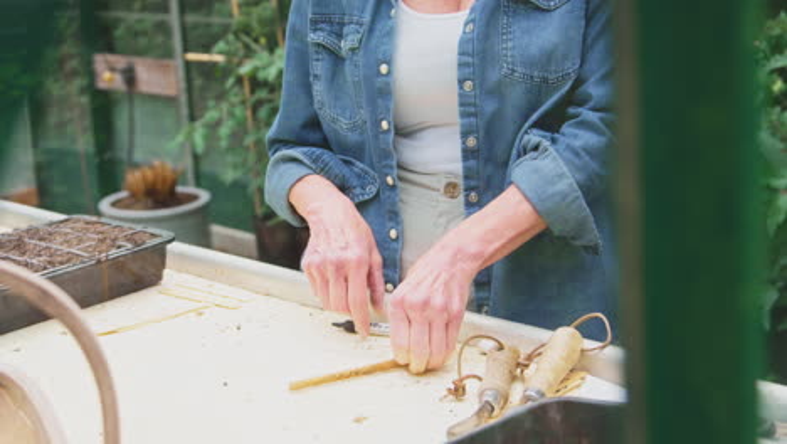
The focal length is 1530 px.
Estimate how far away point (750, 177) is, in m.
0.880
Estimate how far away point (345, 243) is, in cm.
173.8
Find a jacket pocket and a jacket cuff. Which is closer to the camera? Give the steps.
Jacket pocket: pixel (337, 69), depth ~ 191.3 cm
Jacket cuff: pixel (555, 194), depth ~ 172.1 cm
Comparison: 172.1 < 191.3
Closer: jacket cuff
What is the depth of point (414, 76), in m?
1.831
